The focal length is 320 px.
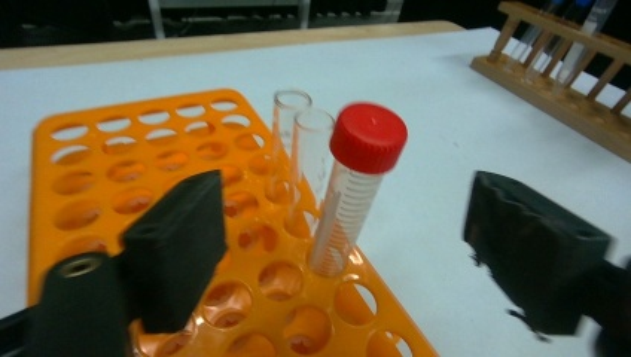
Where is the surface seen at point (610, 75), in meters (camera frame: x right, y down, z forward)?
(0.335, -0.118, 0.364)

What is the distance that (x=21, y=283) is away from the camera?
166mm

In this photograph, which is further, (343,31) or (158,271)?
(343,31)

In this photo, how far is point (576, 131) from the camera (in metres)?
0.361

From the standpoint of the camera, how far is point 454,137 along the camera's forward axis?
31.8 cm

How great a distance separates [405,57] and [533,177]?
0.242 metres

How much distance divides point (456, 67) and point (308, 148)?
407 mm

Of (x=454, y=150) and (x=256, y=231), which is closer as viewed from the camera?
(x=256, y=231)

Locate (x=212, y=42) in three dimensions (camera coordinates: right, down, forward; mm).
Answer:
(-143, -189, 445)

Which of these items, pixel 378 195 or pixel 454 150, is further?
pixel 454 150

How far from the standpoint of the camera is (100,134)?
0.184m

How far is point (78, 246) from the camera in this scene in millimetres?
135

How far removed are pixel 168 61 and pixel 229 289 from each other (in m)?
0.306

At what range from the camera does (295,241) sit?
0.148 metres

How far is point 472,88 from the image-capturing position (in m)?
0.405

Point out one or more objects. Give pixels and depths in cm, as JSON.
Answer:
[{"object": "orange rack", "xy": [95, 162], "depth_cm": 16.8}, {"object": "red-capped tube", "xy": [357, 185], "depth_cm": 9.7}]

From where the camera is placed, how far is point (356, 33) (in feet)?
1.789

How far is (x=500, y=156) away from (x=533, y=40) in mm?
217
